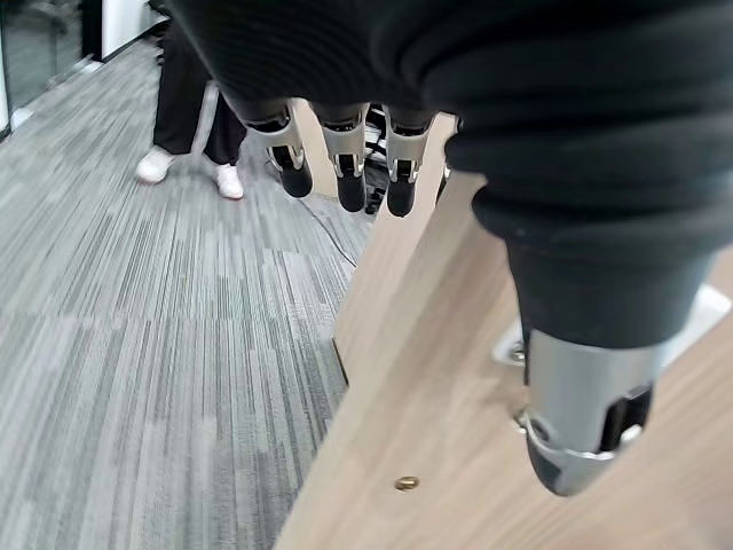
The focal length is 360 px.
**Question:** what depth is the point at (348,518) at
**Answer:** Looks like 0.20 metres.

**Question:** What's the distance from my viewpoint to the point at (83,288)?
**Answer:** Estimated at 0.94 metres.

**Question:** Compared with the point at (53,198), is the point at (703,393) closer to the camera?
**Answer:** Yes.

**Question:** Distance, the point at (452,424) to the point at (53,198)?
**Answer:** I'd say 1.52 metres.

**Question:** Distance of the point at (452,424) from the lens?
**Answer:** Depth: 0.16 metres.

**Question:** Estimate depth: the point at (386,457).
**Answer:** The depth is 0.17 metres.

